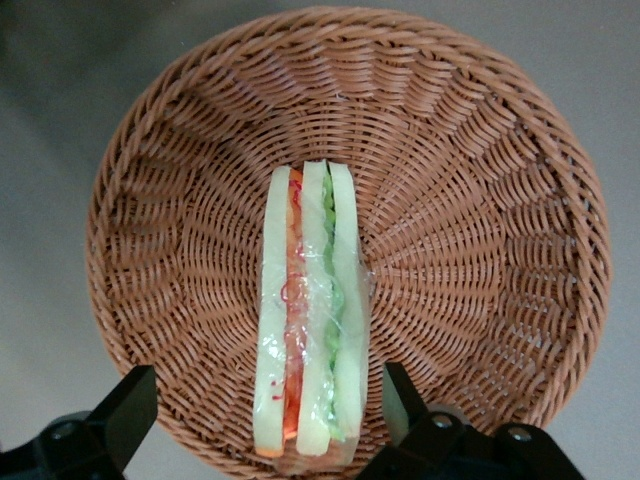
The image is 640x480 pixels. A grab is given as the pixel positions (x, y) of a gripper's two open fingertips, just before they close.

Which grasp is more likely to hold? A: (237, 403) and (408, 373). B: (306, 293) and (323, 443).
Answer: A

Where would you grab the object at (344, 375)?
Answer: [[226, 365], [411, 363]]

